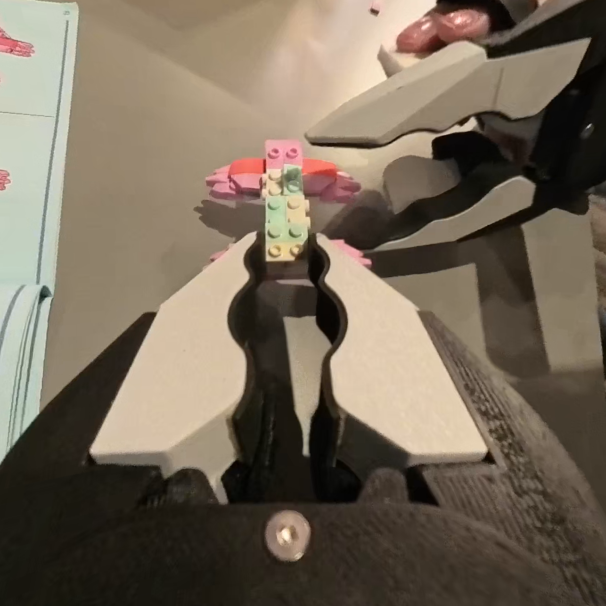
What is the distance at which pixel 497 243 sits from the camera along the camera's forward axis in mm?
253

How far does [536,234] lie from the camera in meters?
0.27

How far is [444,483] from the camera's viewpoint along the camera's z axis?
63mm

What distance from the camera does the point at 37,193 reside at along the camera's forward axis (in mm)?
165

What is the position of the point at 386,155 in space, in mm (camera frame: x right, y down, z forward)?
(57, -103, 256)

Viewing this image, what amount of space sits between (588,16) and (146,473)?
0.18 metres

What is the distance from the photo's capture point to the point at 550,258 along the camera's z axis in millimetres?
263

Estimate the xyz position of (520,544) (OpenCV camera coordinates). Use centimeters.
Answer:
(3.0, 3.3, 5.6)

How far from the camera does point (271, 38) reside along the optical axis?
0.27m

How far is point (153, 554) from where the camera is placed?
0.05 meters

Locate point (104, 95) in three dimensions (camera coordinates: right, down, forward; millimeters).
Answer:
(-111, -117, 201)

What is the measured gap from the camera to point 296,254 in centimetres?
13.9

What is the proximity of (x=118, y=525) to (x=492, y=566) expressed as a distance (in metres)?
0.05

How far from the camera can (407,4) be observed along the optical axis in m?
0.36
